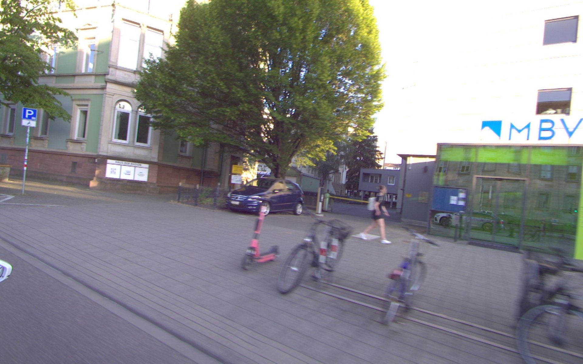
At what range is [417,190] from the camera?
1762cm

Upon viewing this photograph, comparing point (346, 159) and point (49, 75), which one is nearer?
point (49, 75)

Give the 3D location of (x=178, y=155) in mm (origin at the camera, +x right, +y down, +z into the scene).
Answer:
(-7704, -2276, 20164)

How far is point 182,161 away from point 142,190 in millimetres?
4414

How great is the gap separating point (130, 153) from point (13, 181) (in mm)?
6326

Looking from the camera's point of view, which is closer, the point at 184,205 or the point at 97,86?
the point at 184,205

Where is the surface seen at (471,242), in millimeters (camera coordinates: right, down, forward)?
(6990, 1967, 11723)

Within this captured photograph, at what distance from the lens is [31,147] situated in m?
19.3

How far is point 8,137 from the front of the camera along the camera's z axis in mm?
19793

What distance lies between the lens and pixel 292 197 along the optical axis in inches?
548

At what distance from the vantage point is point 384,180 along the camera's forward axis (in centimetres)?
5121

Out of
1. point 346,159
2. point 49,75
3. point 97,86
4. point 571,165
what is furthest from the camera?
point 346,159

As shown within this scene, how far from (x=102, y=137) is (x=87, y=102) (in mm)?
3518

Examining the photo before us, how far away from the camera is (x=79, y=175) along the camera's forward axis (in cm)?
1763

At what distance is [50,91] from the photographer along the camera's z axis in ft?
53.3

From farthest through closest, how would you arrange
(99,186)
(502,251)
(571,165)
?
(99,186) → (571,165) → (502,251)

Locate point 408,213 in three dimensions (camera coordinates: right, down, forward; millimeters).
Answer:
(6883, 1332, 17835)

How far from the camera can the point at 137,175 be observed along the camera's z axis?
1674 cm

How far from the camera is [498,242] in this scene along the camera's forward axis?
1294 centimetres

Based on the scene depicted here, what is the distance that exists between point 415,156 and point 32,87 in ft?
70.8

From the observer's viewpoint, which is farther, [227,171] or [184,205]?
[227,171]

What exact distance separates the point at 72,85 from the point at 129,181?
24.1 feet

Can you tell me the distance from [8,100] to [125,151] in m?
7.90
